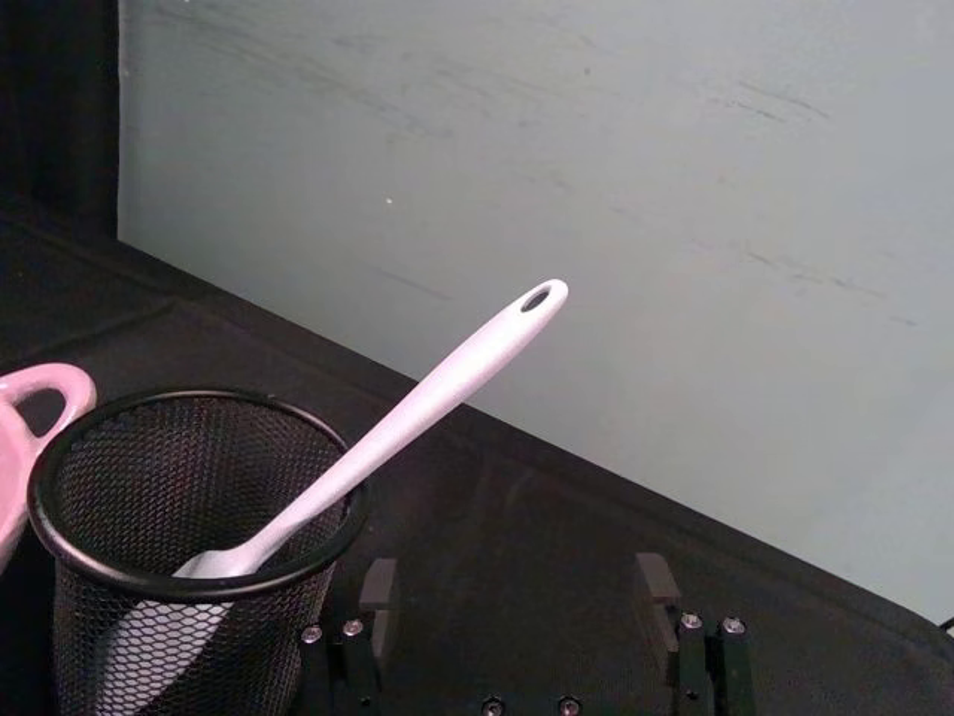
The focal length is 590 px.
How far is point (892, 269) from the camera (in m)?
0.597
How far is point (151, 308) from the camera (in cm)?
41.3
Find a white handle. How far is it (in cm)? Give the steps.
Location: (512, 328)
Endpoints: (259, 552), (563, 284)
Size in the image = sqrt((563 - 259)^2 + (552 - 284)^2) = 405 px
Physical size ≈ 12.0 cm
Depth = focal length * physical size / size in the image = 590 * 12.0 / 405 = 17.5 cm
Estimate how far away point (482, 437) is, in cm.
40.7
